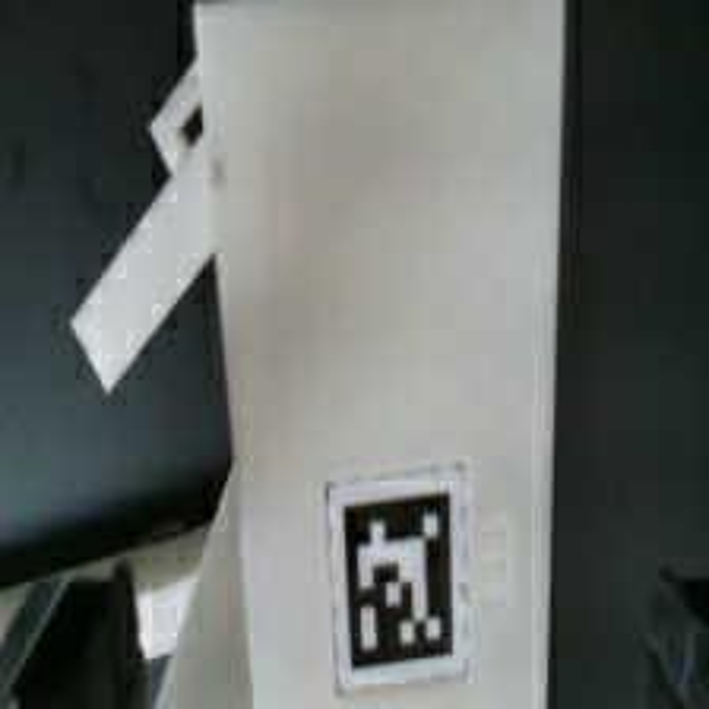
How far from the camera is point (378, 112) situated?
0.08m

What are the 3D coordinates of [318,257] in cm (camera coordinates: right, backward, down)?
(-0.7, -8.4, -0.9)

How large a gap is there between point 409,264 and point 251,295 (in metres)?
0.03

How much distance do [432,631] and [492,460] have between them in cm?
2.2

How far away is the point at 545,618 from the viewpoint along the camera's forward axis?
0.10 m

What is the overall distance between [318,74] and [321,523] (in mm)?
44

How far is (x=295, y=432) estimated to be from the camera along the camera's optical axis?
89mm

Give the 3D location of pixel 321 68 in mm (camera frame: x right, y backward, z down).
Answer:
(-6, -80, -25)

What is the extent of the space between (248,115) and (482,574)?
0.208 ft

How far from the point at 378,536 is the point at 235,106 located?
0.05 m

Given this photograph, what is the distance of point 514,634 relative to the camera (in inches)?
3.85

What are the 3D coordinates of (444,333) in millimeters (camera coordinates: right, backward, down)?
(15, -88, -1)

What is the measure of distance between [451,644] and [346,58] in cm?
6.4

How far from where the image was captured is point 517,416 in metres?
0.09

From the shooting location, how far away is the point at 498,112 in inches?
3.24

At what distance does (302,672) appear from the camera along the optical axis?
9.6 cm

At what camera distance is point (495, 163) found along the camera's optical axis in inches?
3.29

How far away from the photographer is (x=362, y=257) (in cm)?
8.5
